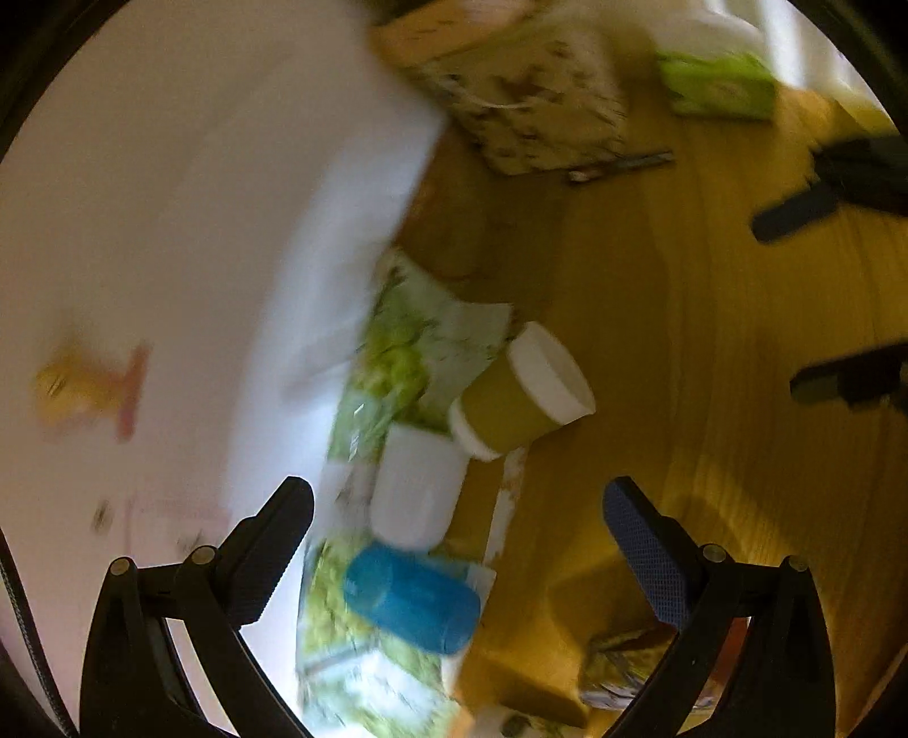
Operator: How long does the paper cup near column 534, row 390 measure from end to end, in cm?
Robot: 10.5 cm
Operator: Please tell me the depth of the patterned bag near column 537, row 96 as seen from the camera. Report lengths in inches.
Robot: 8.7 in
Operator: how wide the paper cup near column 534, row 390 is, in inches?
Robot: 2.4 in
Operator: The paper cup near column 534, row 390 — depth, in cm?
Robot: 22.3 cm
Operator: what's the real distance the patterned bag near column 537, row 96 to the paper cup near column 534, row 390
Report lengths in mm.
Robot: 252 mm
